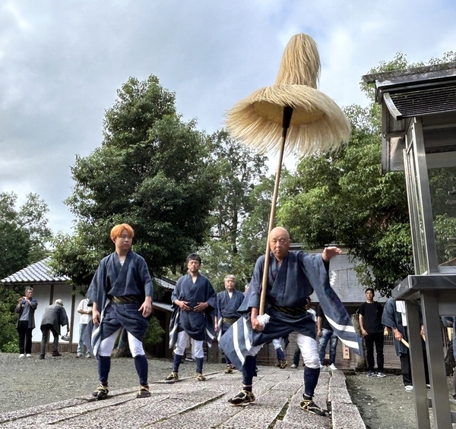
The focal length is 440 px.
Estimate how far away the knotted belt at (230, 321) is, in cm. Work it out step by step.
Endpoints: (222, 318), (237, 319)
Real size: about 32.8 cm
Apparent size = sqrt((237 - 222)^2 + (319 - 318)^2) = 15 px
Depth = focal length * real size / apparent size = 440 * 32.8 / 15 = 962.1 cm
